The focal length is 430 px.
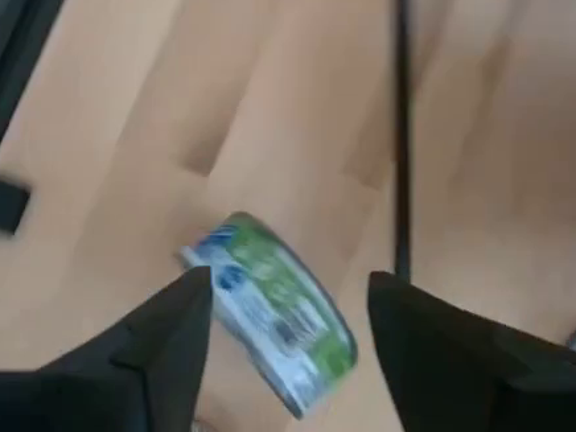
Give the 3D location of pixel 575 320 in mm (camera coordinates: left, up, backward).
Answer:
(-202, -74, -317)

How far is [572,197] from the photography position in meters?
0.305

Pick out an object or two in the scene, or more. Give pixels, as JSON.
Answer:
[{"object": "green-and-white paper label", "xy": [272, 307]}]

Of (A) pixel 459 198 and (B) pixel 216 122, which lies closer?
(B) pixel 216 122

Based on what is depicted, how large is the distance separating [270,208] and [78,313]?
108mm

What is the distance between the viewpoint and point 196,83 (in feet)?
0.681

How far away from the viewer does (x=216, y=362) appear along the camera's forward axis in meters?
0.225

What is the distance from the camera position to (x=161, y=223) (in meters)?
0.207

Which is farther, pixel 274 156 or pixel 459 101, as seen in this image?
pixel 459 101

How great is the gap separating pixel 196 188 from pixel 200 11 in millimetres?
87

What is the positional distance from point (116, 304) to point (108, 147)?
0.076 m

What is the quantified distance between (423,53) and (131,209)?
18.7 centimetres

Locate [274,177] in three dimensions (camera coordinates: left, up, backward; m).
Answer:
(0.008, 0.020, -0.227)

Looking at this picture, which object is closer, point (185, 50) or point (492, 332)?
point (492, 332)

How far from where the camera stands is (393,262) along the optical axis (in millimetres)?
259

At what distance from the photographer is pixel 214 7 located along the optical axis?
20.8 cm

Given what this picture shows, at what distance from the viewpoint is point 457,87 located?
0.869 feet

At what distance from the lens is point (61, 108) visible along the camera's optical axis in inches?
7.32
